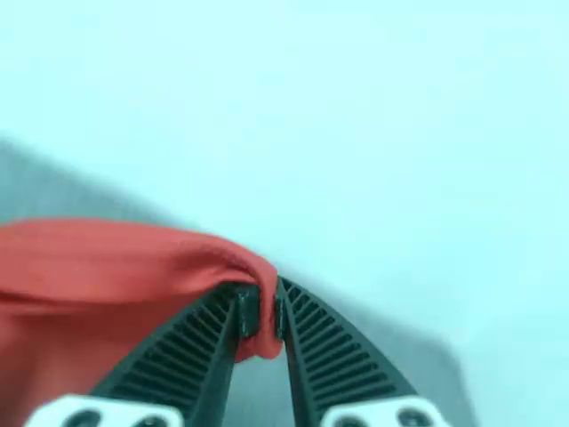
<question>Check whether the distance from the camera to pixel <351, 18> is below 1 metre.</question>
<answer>yep</answer>
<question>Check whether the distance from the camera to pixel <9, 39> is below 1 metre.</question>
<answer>yep</answer>
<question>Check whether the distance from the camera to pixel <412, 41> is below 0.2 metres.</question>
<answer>nope</answer>
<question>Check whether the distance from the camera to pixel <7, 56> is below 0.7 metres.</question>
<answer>yep</answer>
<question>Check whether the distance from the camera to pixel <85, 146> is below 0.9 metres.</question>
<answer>yep</answer>
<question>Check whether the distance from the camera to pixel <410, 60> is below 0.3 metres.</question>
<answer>nope</answer>
